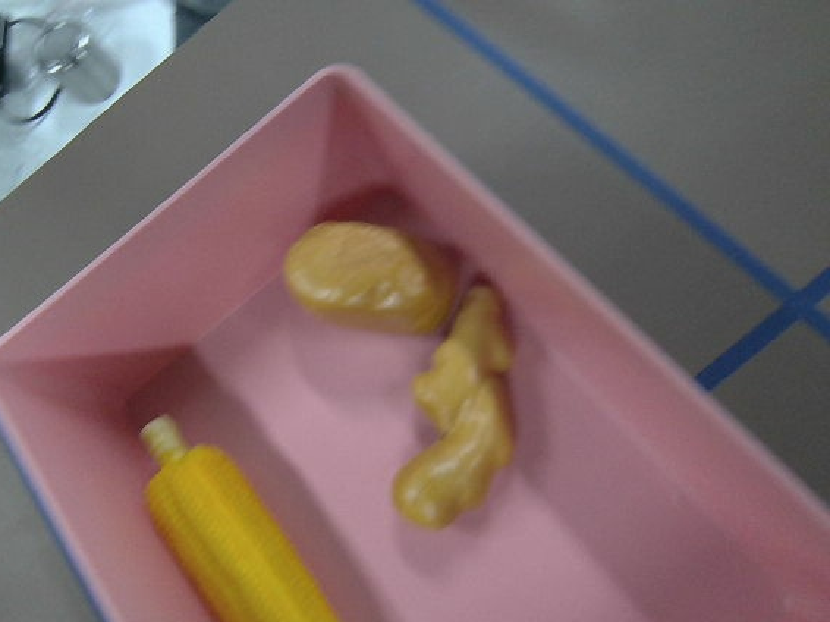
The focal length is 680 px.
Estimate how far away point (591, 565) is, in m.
0.34
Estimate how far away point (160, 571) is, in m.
0.35
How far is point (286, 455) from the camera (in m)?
0.41
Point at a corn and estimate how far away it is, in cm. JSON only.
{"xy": [211, 520], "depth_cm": 36.0}
